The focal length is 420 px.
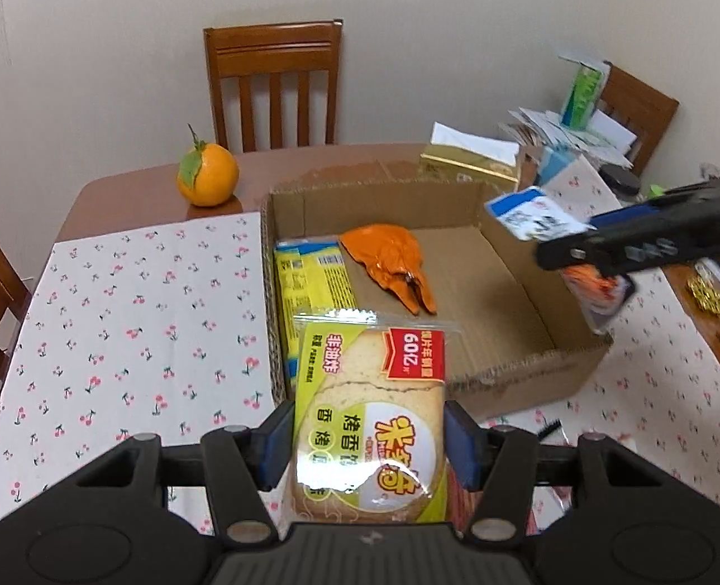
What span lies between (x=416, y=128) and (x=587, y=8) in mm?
827

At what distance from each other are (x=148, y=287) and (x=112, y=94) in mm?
988

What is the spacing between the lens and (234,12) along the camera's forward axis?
3.071ft

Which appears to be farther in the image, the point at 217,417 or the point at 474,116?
the point at 474,116

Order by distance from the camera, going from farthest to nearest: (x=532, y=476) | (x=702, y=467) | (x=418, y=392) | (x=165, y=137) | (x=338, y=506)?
(x=165, y=137)
(x=702, y=467)
(x=418, y=392)
(x=338, y=506)
(x=532, y=476)

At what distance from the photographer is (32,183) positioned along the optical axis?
107.2 cm

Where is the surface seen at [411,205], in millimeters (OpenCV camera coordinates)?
(56, -97, 452)

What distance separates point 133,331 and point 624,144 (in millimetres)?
1475

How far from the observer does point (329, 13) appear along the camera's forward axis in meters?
1.01

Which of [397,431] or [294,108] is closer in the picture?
[397,431]

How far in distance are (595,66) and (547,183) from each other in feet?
2.84

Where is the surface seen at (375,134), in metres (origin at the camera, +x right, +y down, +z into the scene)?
(0.050, -0.529, 1.327)

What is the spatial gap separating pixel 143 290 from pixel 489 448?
1.289ft

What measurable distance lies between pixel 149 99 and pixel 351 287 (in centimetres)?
108.3

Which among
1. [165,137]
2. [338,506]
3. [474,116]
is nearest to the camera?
[338,506]

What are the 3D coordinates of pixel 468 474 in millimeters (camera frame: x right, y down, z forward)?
(29, 49, 101)

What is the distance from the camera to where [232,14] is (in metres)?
0.94

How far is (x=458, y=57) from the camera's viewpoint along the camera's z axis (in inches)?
46.38

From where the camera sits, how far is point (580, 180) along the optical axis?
1.701ft

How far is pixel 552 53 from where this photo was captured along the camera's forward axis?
1204mm

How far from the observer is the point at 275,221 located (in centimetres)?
42.1

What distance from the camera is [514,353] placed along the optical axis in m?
0.34
